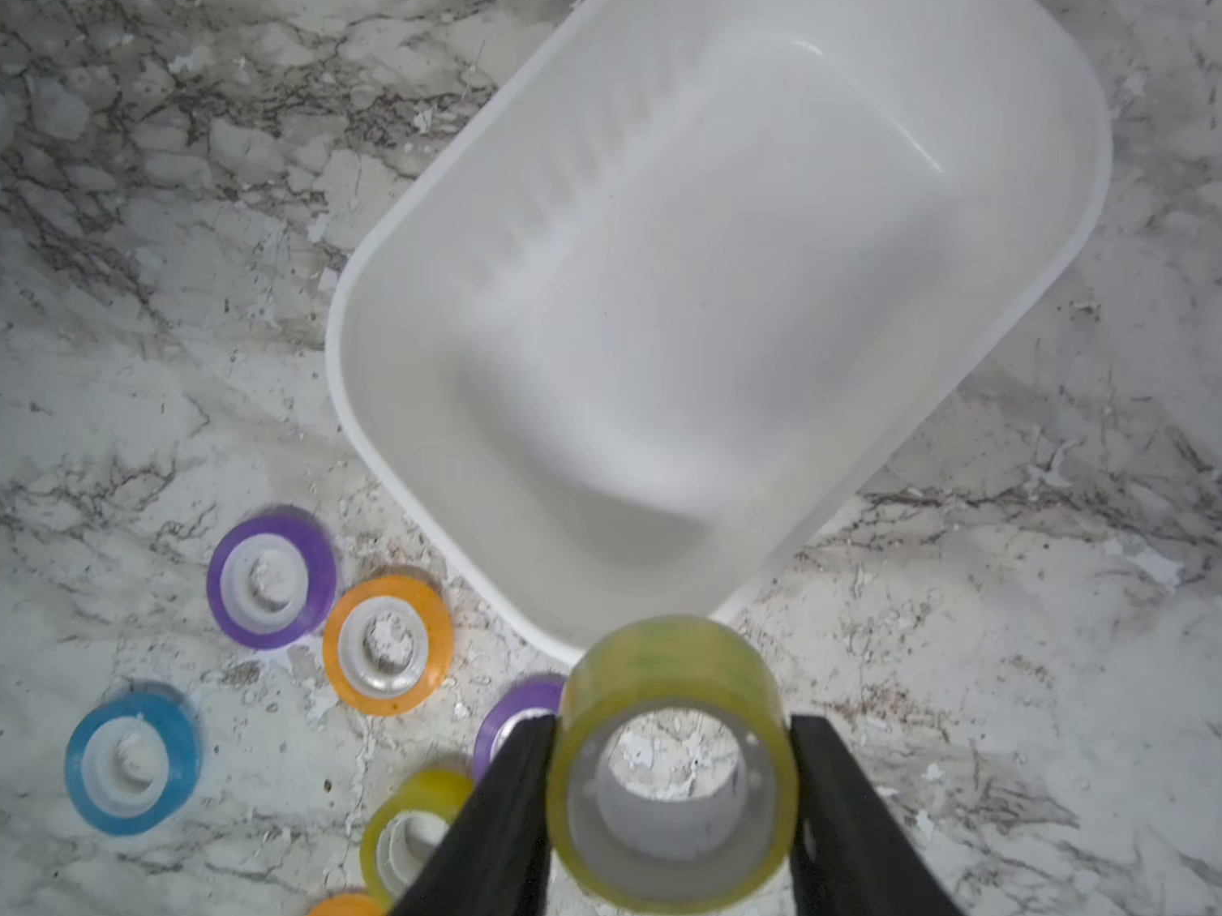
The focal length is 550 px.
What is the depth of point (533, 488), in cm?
23.2
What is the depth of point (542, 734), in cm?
8.8
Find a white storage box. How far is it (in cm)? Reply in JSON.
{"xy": [743, 223], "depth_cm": 22.7}
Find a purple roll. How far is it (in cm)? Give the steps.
Pixel: (272, 561)
Opposite edges: (209, 600), (334, 561)
Apparent size = sqrt((334 - 209)^2 + (600 - 561)^2) = 131 px
Actual size ≈ 5.5 cm
Distance = focal length * actual size / apparent size = 550 * 5.5 / 131 = 23.1 cm
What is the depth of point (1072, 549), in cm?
22.3
